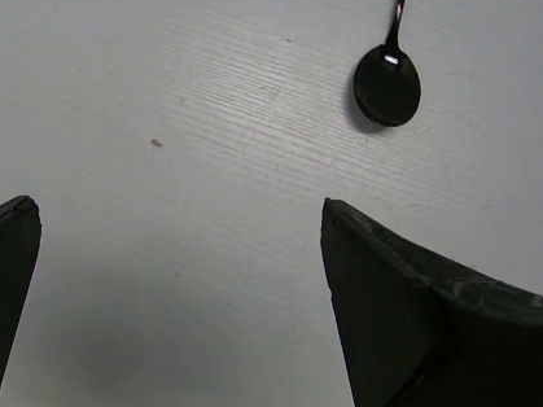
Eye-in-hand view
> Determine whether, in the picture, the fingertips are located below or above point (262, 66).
below
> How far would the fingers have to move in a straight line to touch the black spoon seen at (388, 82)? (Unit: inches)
7.5 inches
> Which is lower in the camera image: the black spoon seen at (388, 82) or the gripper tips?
the gripper tips
